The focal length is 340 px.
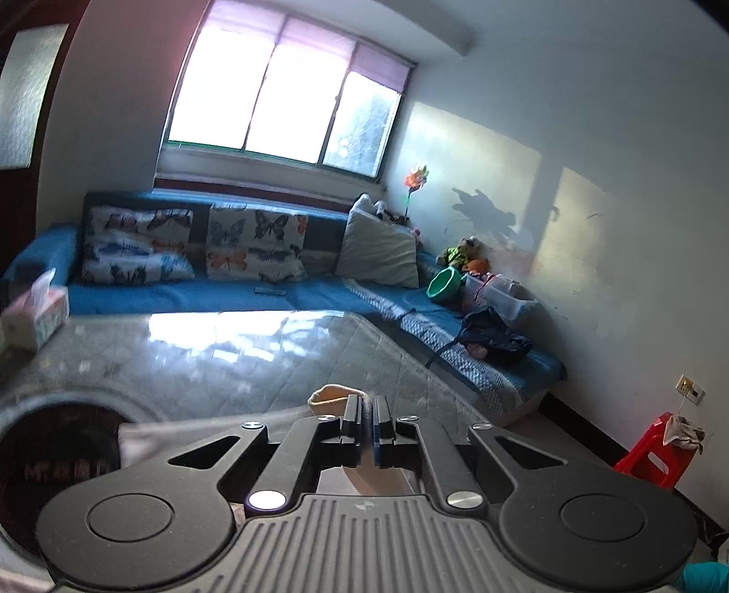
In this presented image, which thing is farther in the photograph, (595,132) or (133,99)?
(595,132)

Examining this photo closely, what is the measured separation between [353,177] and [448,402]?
2.831m

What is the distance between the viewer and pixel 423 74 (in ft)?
8.602

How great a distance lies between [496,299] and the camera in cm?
189.5

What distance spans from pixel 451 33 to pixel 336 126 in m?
1.372

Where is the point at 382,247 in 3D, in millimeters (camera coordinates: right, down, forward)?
(106, -491, 2294)

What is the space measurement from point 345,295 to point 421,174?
4.117 feet

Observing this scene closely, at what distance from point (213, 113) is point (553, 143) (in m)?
2.501

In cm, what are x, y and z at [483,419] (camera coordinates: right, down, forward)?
(19.4, 16.8, 52.4)

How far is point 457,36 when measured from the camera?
204.9cm

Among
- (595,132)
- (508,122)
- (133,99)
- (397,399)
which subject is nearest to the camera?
(397,399)

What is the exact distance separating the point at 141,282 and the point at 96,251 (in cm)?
30.9

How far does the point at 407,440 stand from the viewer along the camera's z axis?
0.327ft

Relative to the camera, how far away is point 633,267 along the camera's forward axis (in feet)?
4.716

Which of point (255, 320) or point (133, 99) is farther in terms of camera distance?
point (133, 99)

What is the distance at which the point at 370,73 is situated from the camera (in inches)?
100.98

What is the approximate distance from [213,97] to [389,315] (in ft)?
7.140

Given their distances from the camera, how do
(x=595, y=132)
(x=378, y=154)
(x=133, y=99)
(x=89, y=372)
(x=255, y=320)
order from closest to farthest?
(x=89, y=372) < (x=255, y=320) < (x=133, y=99) < (x=595, y=132) < (x=378, y=154)

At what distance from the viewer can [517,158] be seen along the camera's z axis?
6.544 ft

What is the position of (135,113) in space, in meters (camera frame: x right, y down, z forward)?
(-1.286, -1.138, 1.285)

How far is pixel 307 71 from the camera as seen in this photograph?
230.6 centimetres

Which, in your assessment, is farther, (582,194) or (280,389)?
(582,194)

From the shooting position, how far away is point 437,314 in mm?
1963
